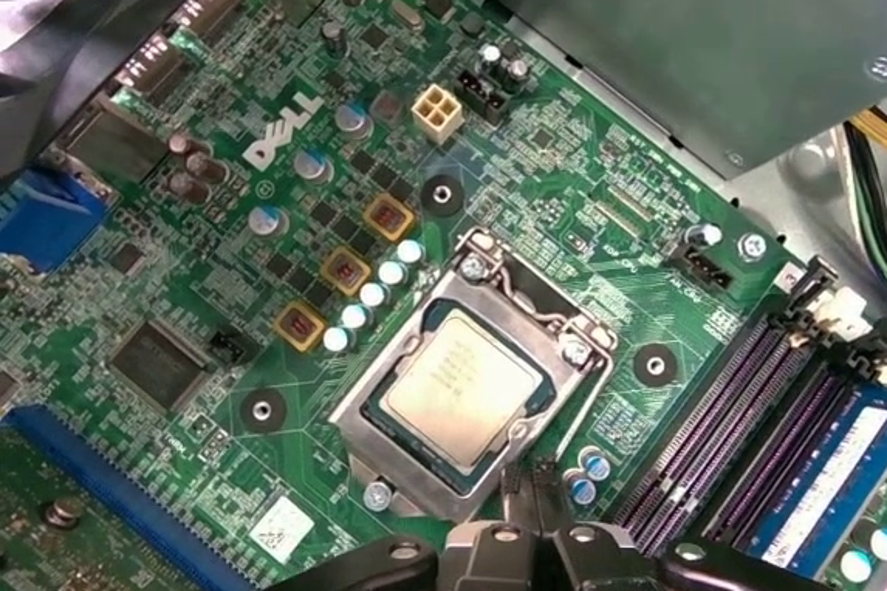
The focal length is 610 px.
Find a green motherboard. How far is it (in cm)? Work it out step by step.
Pixel: (554, 175)
Edge pixels: (187, 526), (548, 63)
Span in pixels = sqrt((548 - 187)^2 + (526 - 63)^2) = 587 px
Real span ≈ 16.2 cm
Depth = focal length * real span / span in pixels = 610 * 16.2 / 587 = 16.8 cm
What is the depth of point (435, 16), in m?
0.179
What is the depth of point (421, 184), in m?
0.174
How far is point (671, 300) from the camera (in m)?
0.173
